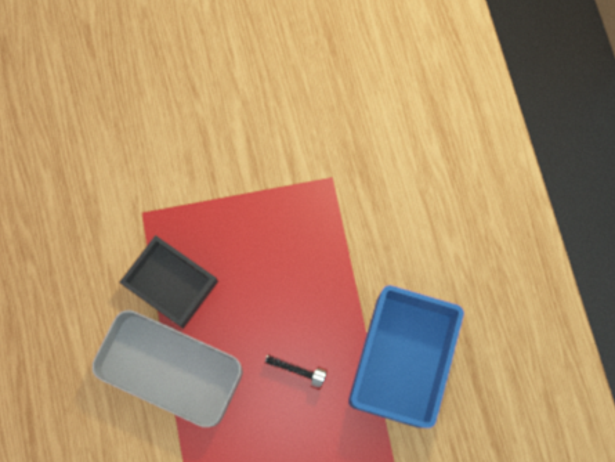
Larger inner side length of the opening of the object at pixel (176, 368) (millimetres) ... 181
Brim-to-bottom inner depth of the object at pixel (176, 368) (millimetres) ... 40
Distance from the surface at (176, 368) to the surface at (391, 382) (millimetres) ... 298
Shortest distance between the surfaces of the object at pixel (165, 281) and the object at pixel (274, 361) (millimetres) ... 117
